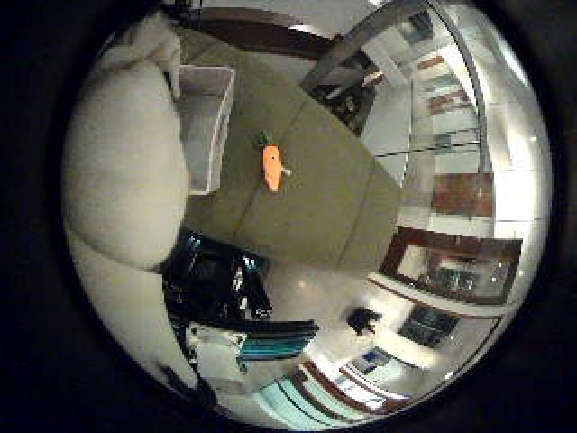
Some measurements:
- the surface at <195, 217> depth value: 37.3 cm
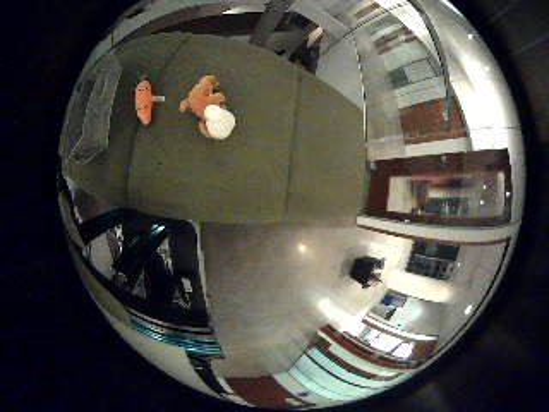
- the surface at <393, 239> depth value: 233.9 cm
